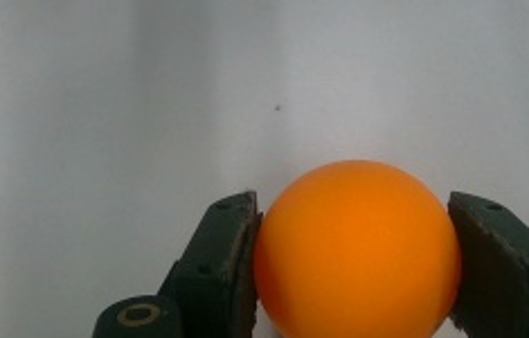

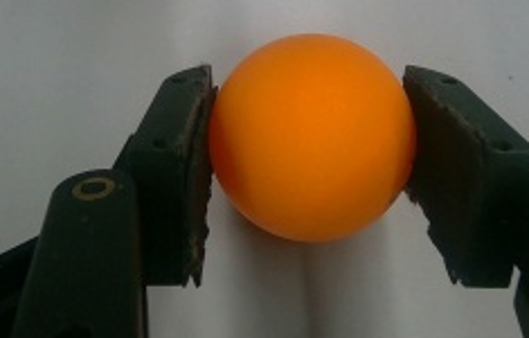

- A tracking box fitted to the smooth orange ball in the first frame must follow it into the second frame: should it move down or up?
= up
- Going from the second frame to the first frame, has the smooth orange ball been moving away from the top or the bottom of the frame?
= the top
